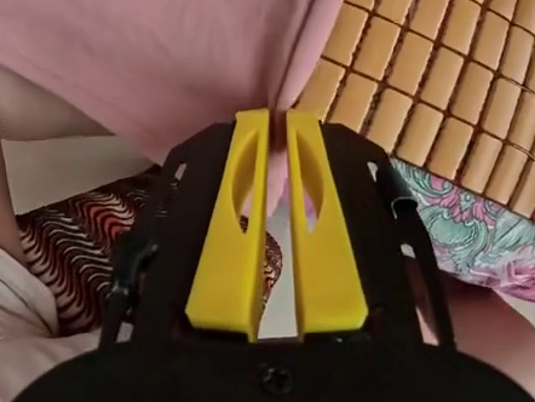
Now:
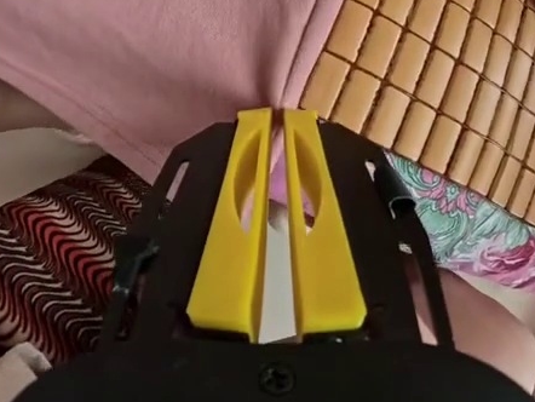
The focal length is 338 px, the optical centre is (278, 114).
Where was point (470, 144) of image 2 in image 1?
[485, 148]
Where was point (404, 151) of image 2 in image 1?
[409, 157]
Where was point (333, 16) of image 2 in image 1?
[332, 20]
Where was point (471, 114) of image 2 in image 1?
[486, 115]
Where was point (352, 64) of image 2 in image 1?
[348, 69]
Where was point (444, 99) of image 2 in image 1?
[453, 100]
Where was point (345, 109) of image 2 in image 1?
[342, 113]
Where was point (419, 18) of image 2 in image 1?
[421, 16]
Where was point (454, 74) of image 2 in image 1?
[464, 72]
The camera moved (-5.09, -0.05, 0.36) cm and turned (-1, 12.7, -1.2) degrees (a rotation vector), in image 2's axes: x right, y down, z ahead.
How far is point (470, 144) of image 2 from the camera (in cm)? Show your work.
In image 1: (485, 148)
Lens distortion: too large to triangulate
Estimated depth ≈ 22.9 cm
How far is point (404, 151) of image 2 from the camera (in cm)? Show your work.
In image 1: (409, 157)
Lens distortion: too large to triangulate
Estimated depth ≈ 22.2 cm
